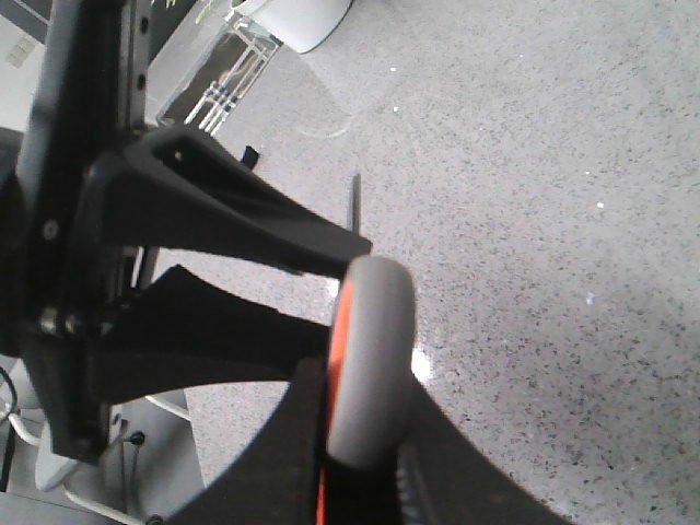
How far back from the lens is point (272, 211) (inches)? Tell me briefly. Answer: Judging by eye, point (272, 211) is 7.0 inches from the camera.
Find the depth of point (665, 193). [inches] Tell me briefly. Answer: The depth of point (665, 193) is 12.7 inches.
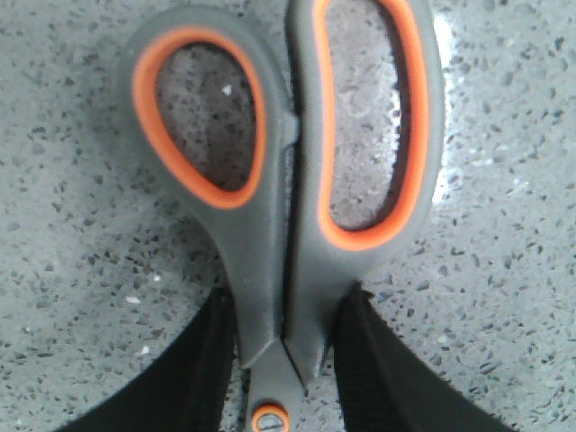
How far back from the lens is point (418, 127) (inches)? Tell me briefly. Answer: Judging by eye, point (418, 127) is 4.3 inches from the camera.
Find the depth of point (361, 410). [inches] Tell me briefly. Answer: The depth of point (361, 410) is 3.4 inches.
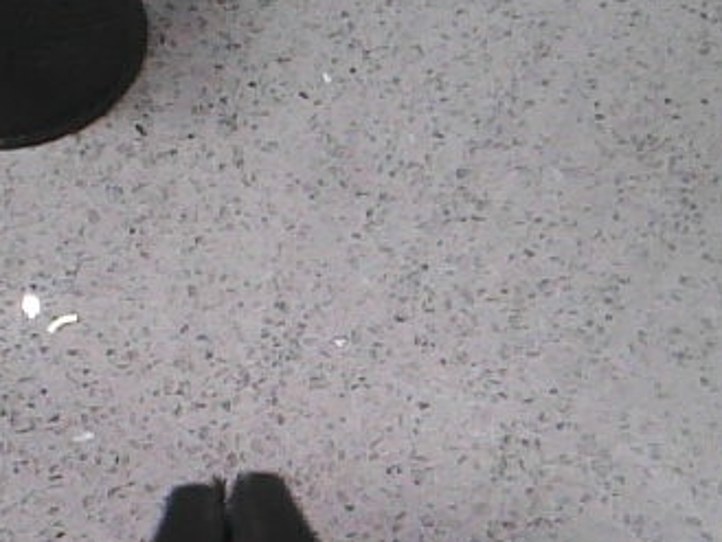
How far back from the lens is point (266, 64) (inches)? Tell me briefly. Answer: Judging by eye, point (266, 64) is 12.8 inches from the camera.
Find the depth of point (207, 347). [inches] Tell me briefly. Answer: The depth of point (207, 347) is 11.1 inches.
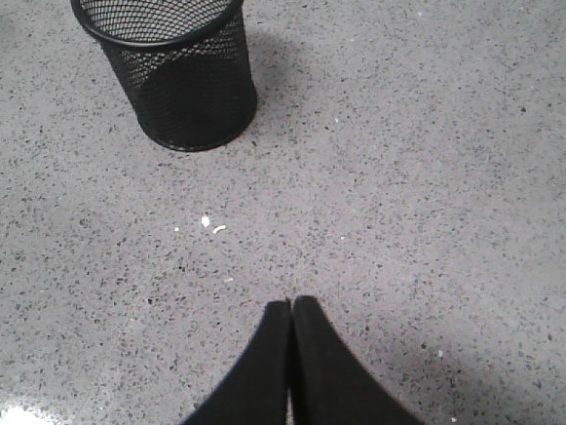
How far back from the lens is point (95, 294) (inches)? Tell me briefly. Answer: Judging by eye, point (95, 294) is 10.8 inches from the camera.
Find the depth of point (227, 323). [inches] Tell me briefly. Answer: The depth of point (227, 323) is 10.4 inches.
